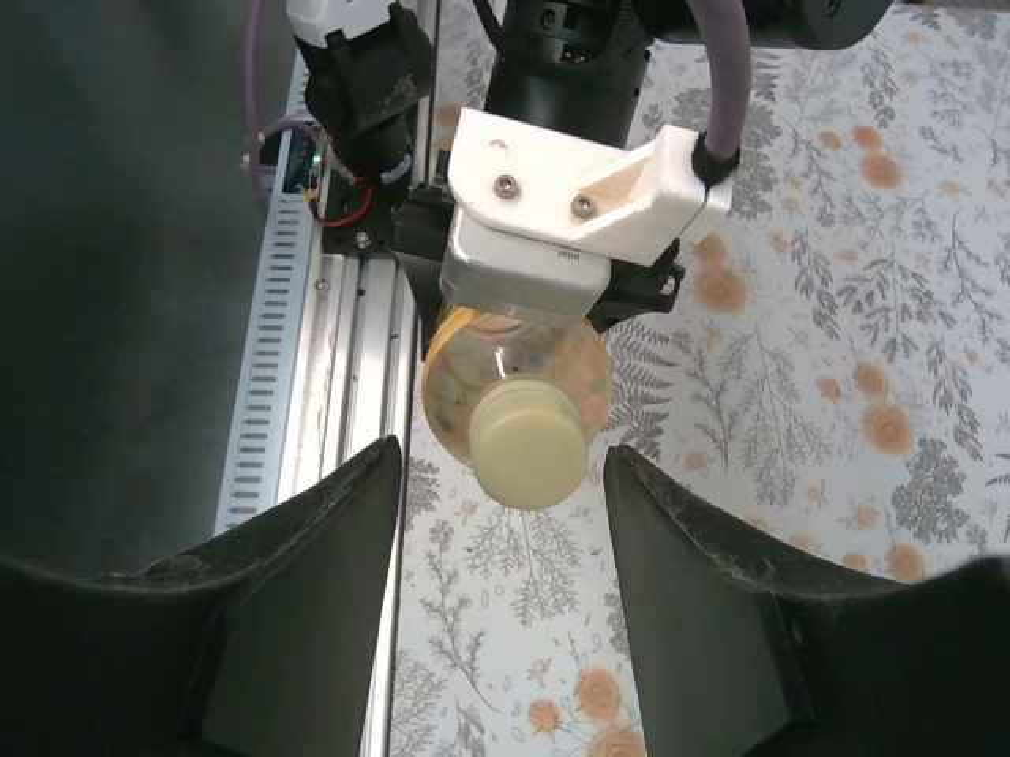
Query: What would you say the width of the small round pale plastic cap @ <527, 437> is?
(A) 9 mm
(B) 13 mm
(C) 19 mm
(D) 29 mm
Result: D
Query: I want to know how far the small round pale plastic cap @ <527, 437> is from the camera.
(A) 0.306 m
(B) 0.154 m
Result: B
